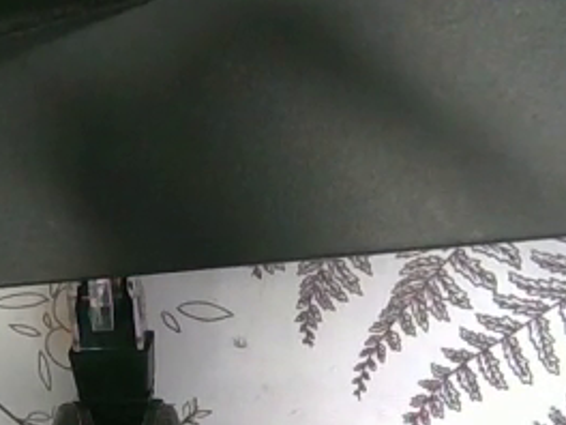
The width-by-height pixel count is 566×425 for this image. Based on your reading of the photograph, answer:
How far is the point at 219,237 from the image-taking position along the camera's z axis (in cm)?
11.9

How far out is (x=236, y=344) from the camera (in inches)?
5.83

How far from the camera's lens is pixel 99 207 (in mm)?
118

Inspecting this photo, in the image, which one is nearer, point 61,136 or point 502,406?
point 61,136

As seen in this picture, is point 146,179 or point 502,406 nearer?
point 146,179

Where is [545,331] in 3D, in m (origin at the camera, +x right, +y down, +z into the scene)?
(0.044, 0.021, 0.150)

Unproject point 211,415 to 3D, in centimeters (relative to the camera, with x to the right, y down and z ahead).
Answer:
(-1.3, 3.7, 15.0)

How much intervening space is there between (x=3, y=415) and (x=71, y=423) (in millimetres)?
31

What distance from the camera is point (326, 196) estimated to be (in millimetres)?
118

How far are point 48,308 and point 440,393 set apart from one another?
7.1 centimetres

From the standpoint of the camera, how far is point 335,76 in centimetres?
11.6

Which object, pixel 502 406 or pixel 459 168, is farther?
pixel 502 406

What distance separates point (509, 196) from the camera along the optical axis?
4.72 inches

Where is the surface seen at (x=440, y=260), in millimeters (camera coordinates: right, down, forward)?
(26, 8, 147)

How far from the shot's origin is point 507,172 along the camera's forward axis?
0.119 m

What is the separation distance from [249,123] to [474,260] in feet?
0.170

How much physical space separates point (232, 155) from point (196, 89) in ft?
0.033

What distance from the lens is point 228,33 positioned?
115mm

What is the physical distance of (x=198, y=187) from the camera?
11.8 cm

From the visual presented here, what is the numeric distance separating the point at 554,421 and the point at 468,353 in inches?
0.77

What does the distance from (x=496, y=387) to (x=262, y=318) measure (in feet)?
0.137
